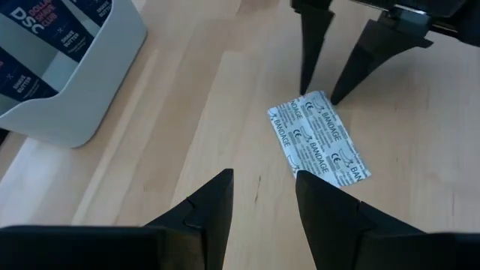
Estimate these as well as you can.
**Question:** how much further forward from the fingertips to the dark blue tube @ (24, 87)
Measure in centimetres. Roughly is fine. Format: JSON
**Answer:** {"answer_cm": 15}

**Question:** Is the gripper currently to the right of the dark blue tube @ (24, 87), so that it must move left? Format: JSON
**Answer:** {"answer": true}

